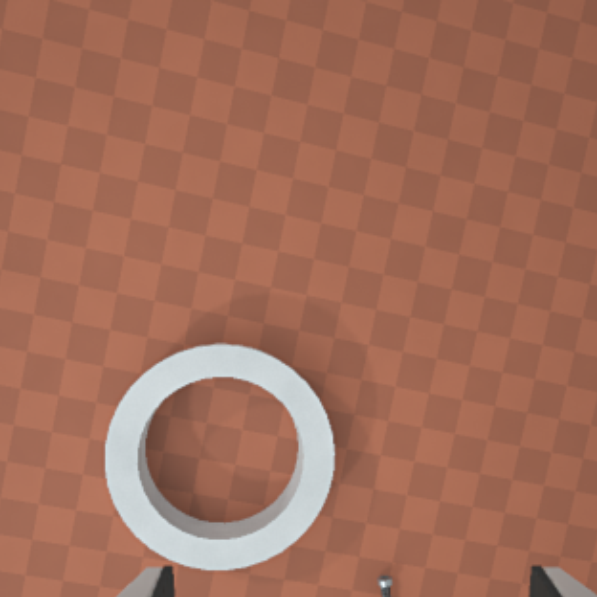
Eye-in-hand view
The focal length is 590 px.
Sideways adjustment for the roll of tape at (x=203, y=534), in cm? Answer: left: 5.7 centimeters
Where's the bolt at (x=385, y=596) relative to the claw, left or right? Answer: right
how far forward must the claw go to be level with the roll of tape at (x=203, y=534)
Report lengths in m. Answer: ~0.135 meters
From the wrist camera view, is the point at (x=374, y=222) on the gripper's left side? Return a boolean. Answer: false
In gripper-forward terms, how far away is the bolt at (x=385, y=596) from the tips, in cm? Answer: ~15.1 centimeters
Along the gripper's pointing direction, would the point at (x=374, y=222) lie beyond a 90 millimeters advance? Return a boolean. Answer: true
